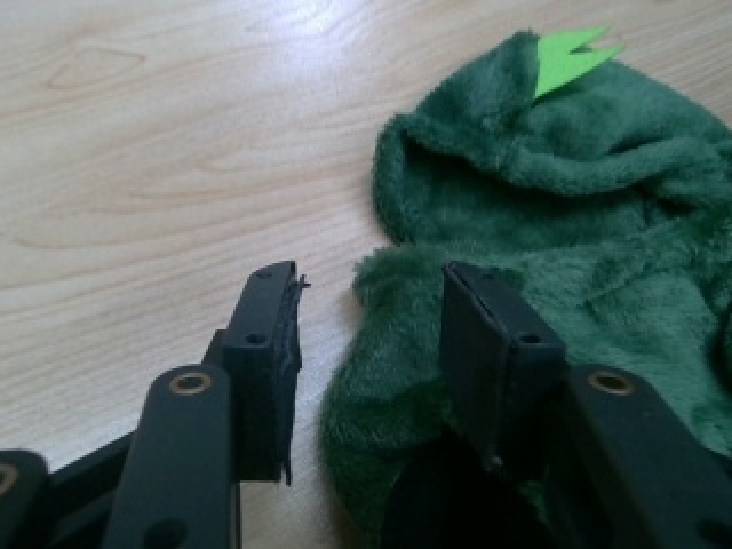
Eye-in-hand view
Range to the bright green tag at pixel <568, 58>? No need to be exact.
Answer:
0.15 metres, roughly.
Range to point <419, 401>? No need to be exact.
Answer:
0.10 metres, roughly.
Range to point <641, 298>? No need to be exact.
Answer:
0.13 metres, roughly.
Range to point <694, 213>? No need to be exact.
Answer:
0.14 metres, roughly.
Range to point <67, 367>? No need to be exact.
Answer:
0.11 metres, roughly.
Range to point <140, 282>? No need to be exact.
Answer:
0.12 metres, roughly.
